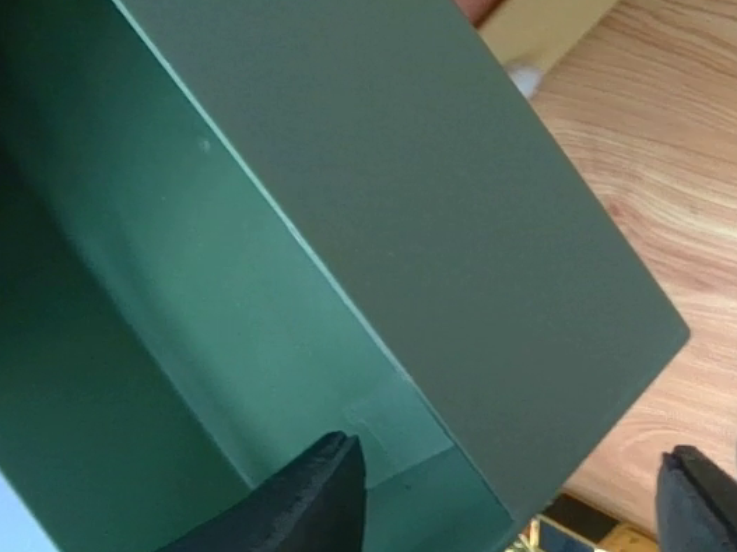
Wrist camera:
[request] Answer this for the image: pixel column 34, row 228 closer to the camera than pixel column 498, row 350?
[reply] no
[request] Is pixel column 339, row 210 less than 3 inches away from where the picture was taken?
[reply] no
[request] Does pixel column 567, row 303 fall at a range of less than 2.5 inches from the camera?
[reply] no
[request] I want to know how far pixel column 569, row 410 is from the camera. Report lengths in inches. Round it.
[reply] approx. 5 inches
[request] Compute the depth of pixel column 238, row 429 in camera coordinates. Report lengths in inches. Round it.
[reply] approx. 11 inches
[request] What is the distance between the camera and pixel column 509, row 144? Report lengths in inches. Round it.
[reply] approx. 5 inches
